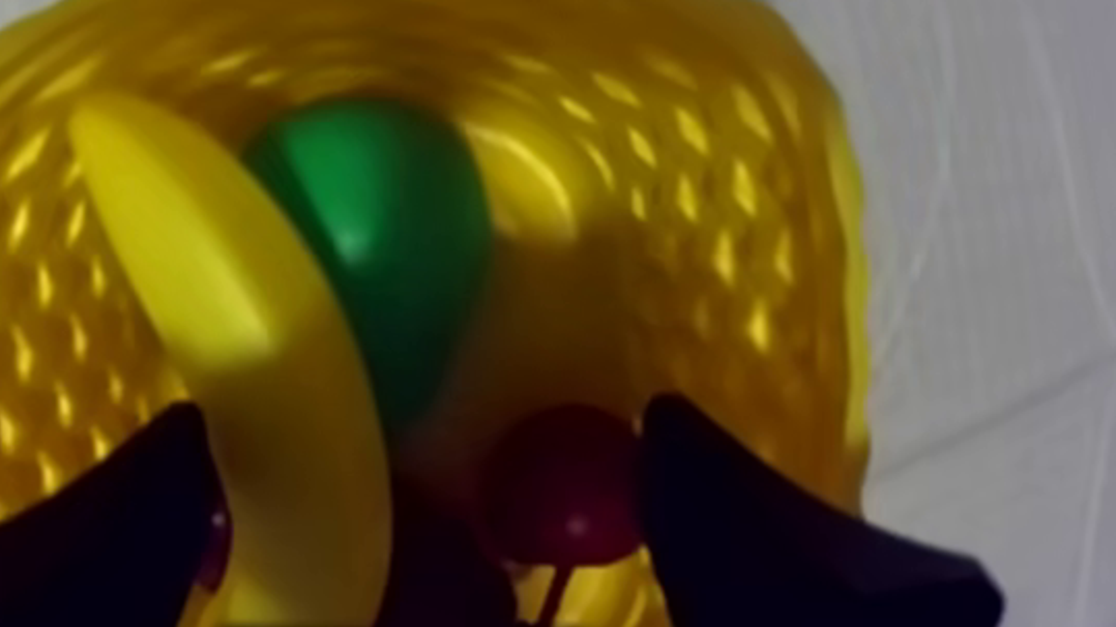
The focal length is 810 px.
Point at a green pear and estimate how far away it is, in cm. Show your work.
Location: (377, 230)
Endpoints: (329, 101), (456, 347)
Apparent size = √((456 - 329)² + (347 - 101)²) = 277 px
Actual size ≈ 6.2 cm
Distance = focal length · actual size / apparent size = 810 · 6.2 / 277 = 18.1 cm
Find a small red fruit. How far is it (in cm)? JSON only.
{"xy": [566, 481], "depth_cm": 19.2}
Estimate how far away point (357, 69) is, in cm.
17.2
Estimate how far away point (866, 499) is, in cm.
23.9
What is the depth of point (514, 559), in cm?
19.9
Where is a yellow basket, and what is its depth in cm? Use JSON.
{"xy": [733, 230], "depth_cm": 16.0}
